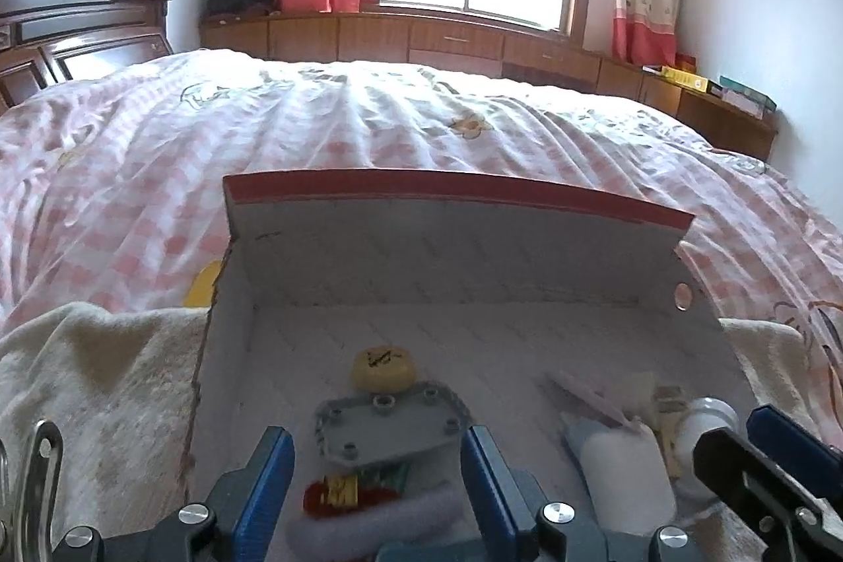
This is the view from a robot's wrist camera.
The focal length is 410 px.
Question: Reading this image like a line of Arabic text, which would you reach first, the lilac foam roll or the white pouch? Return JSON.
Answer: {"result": "the white pouch"}

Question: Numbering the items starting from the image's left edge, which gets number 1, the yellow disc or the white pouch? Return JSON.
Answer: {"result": "the yellow disc"}

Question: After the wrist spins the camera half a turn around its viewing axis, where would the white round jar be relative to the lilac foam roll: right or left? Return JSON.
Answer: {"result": "left"}

